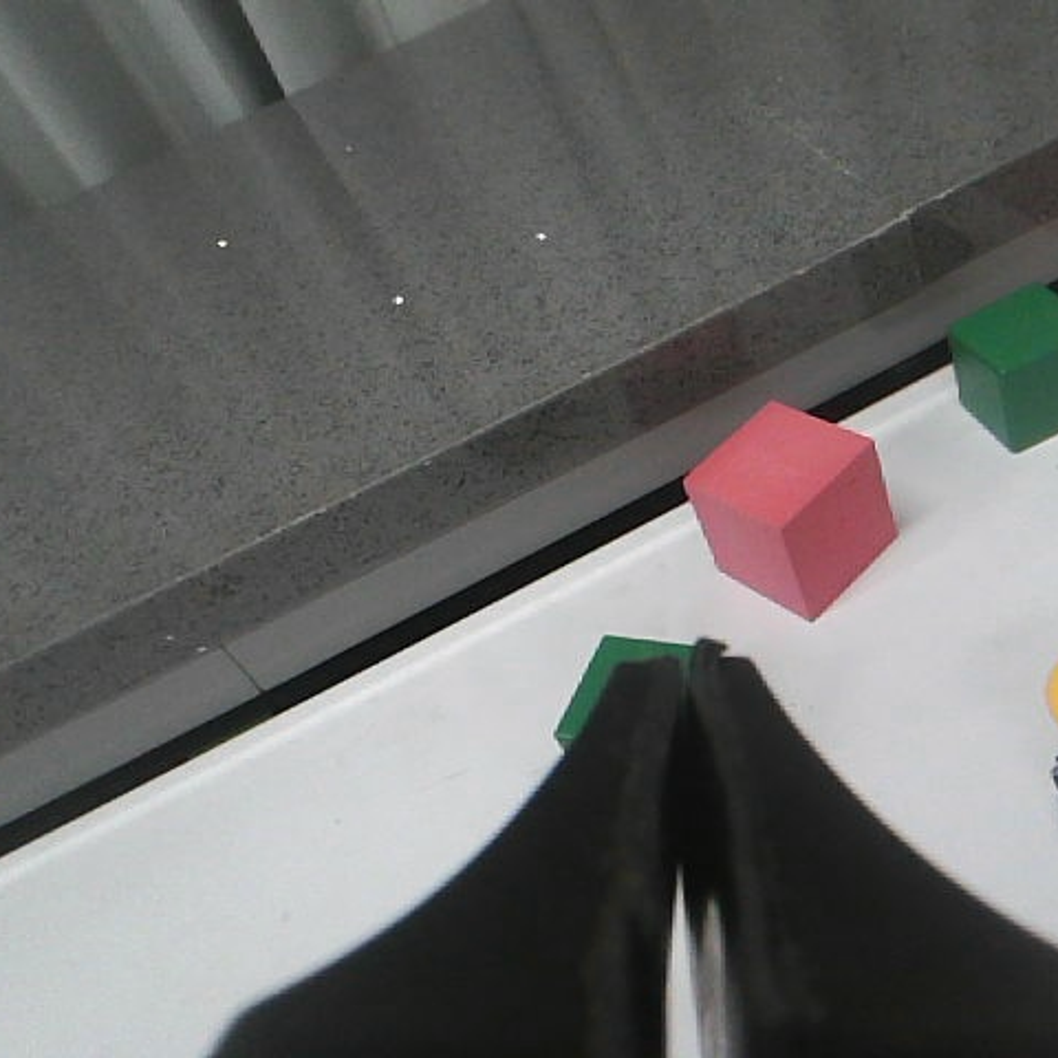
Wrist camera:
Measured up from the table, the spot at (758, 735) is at 28 cm.
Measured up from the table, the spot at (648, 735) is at 28 cm.
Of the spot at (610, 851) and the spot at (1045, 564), the spot at (1045, 564) is lower.
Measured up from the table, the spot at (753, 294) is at 10 cm.
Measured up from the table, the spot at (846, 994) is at 30 cm.
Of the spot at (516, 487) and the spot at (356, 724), the spot at (516, 487) is higher.
